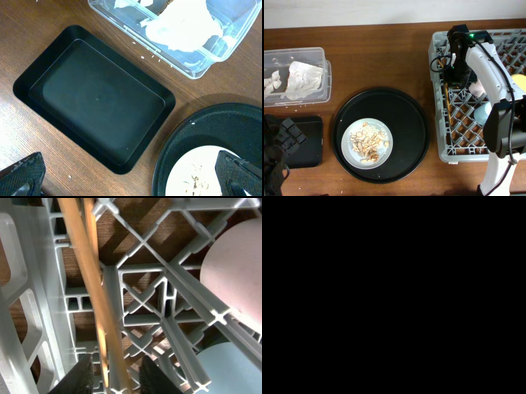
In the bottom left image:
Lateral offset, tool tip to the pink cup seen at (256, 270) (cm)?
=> 8.0 right
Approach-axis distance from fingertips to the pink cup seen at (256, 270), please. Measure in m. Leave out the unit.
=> 0.028
